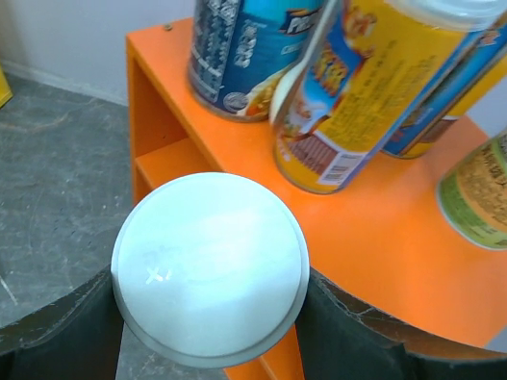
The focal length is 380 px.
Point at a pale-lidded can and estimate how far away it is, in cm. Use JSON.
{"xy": [380, 52], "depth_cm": 17.3}
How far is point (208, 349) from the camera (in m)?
0.115
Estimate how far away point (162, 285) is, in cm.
11.8
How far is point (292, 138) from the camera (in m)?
0.248
